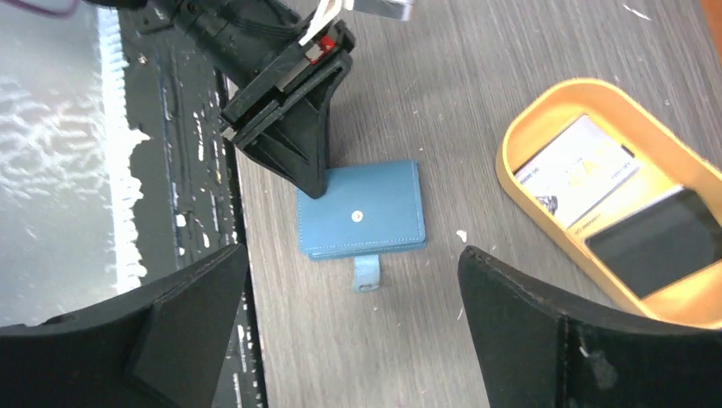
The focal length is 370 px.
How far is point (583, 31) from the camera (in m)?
0.312
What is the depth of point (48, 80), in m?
0.403
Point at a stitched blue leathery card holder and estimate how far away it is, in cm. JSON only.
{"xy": [362, 223], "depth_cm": 29.9}
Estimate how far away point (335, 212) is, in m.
0.304
